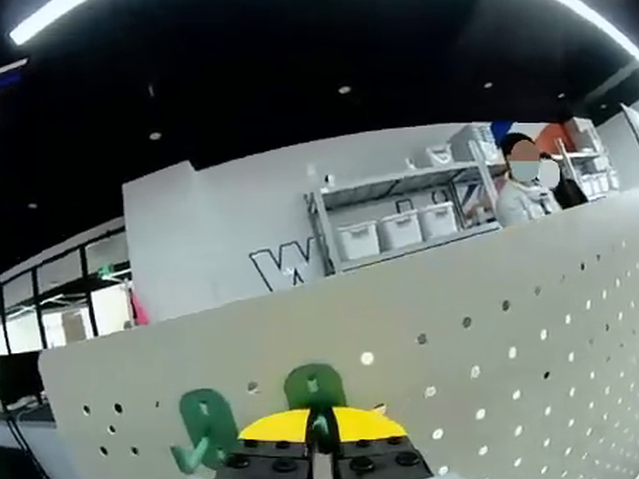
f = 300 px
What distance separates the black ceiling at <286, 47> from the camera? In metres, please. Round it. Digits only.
1.81
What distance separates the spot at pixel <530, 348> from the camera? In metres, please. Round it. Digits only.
0.12
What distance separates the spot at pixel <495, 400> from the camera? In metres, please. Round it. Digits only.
0.12
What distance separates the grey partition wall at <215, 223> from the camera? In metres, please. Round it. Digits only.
2.67
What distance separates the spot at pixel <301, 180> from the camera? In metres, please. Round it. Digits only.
2.84
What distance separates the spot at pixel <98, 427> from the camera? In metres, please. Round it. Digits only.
0.10
